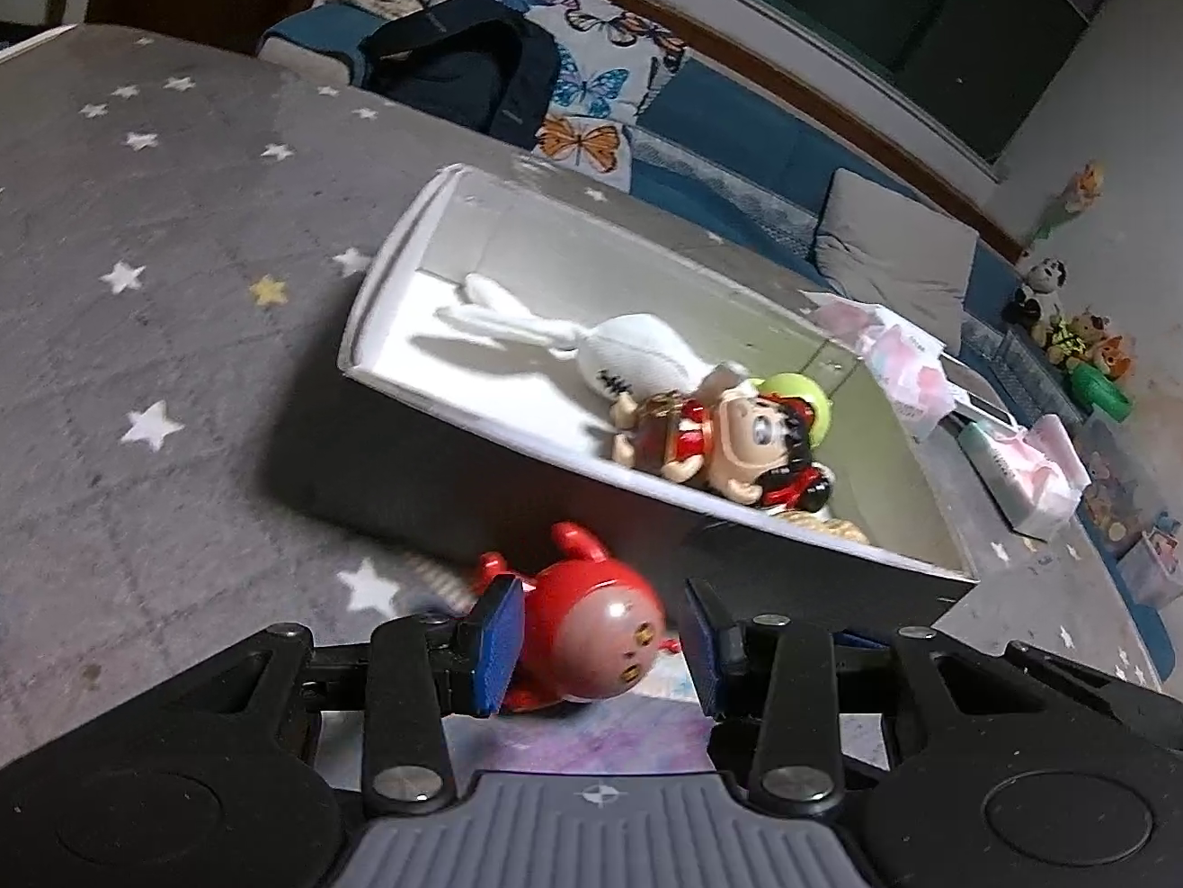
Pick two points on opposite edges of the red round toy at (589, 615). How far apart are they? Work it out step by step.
True size ≈ 5.2 cm
Opposite edges: (579, 700), (599, 542)
Size in the image = √((599 - 579)² + (700 - 542)²) = 159 px
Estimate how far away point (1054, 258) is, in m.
2.22
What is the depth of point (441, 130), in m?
0.54
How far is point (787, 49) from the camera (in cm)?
216.9
